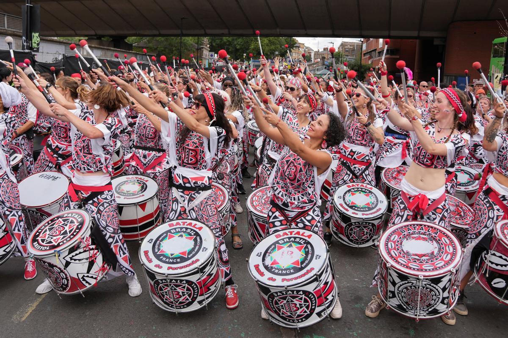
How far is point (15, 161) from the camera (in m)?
5.098
